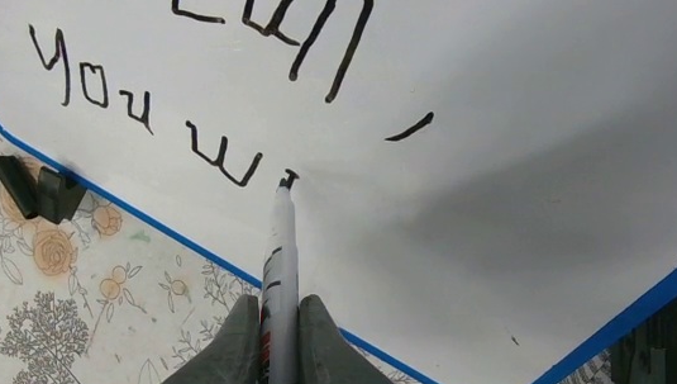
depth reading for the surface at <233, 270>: 26.0 centimetres.
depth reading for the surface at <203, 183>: 22.9 centimetres.
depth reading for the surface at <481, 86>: 15.0 centimetres.
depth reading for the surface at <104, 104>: 22.7 centimetres.
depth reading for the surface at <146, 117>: 22.0 centimetres.
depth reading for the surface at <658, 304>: 16.6 centimetres.
